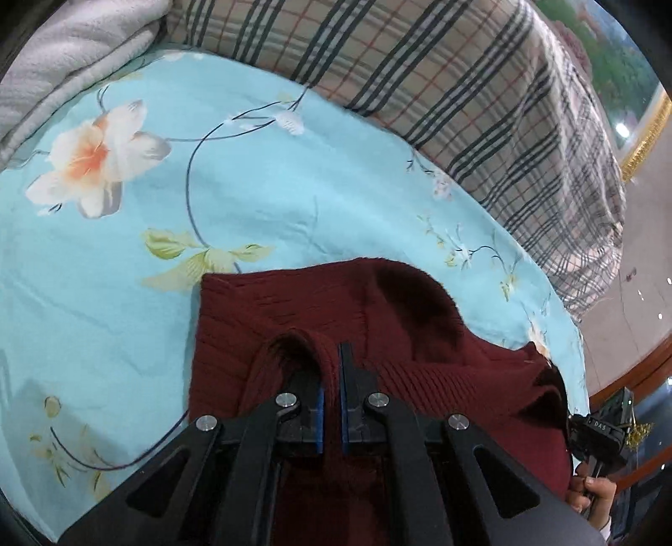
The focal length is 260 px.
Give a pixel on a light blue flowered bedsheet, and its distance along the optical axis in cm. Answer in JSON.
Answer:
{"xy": [210, 177], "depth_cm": 13.8}

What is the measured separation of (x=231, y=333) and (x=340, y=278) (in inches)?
2.92

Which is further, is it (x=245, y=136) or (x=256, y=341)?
(x=245, y=136)

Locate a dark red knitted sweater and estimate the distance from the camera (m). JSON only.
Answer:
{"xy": [319, 311], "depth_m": 0.136}

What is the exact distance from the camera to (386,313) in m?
0.161

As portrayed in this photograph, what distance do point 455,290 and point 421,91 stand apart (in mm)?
212

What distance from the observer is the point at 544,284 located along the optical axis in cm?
38.6

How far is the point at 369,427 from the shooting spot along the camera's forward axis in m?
0.068

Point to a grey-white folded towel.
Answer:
[63,55]

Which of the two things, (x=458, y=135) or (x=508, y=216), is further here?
(x=508, y=216)

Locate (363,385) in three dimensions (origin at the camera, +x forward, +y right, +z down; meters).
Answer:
(0.086, 0.011, 0.037)

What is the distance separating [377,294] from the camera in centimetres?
16.3

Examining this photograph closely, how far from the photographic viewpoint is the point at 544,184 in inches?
10.68

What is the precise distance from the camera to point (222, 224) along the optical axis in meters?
0.132

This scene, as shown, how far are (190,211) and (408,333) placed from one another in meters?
0.152

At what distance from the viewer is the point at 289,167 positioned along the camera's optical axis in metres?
0.174

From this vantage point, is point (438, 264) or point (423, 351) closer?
point (423, 351)

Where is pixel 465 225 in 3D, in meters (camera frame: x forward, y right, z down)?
(0.285, 0.167, -0.071)

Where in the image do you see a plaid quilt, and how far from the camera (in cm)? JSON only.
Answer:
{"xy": [441, 84], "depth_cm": 19.5}

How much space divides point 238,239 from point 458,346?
0.523 feet

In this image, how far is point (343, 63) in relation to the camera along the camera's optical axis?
196 mm
